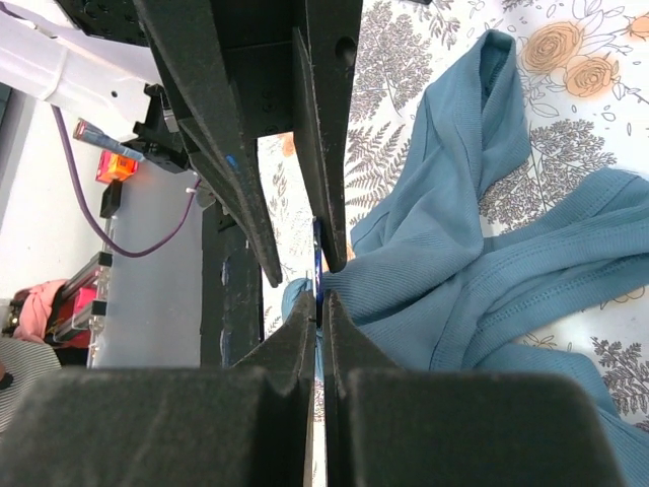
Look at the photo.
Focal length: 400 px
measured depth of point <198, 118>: 12.9 centimetres
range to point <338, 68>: 13.5 centimetres
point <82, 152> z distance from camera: 229.2 centimetres
